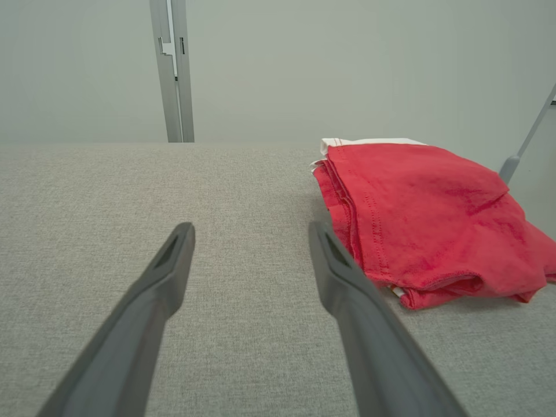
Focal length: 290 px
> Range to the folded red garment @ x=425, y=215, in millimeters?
From the viewpoint of this photo, the folded red garment @ x=425, y=215 is 253 mm away.
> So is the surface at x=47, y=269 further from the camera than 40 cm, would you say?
No
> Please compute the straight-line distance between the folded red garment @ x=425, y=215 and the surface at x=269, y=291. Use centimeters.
The distance separating the folded red garment @ x=425, y=215 and the surface at x=269, y=291 is roughly 14.4 cm.
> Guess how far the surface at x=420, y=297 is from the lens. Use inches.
Measured from the camera, the surface at x=420, y=297 is 9.3 in away.
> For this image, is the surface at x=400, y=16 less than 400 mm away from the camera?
No
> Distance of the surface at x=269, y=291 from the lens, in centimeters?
The surface at x=269, y=291 appears at a camera distance of 23.0 cm.
